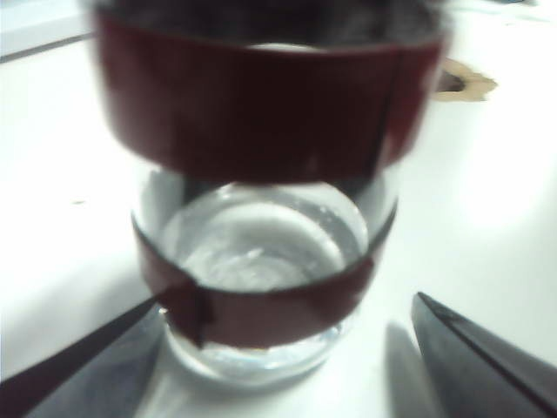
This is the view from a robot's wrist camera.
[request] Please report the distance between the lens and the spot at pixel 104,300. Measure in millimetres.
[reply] Maybe 142mm.
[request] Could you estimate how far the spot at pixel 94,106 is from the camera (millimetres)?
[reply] The camera is 226mm from the spot at pixel 94,106.
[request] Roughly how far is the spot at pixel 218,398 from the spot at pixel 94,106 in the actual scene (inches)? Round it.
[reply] About 7in.
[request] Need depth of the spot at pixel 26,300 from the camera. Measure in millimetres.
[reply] I'd estimate 141mm.
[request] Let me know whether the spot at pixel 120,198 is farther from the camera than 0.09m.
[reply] Yes.
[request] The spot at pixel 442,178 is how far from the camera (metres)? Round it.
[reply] Approximately 0.20m.
